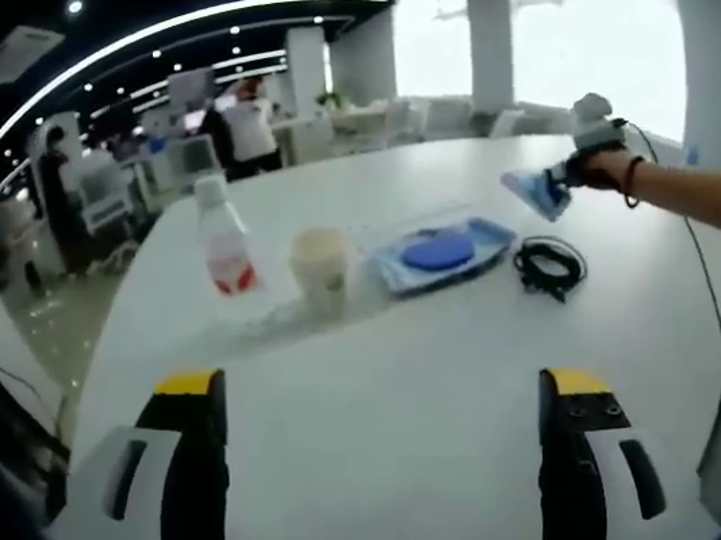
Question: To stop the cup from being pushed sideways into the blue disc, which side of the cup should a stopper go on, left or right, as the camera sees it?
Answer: right

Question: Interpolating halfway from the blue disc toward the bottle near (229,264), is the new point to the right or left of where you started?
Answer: left

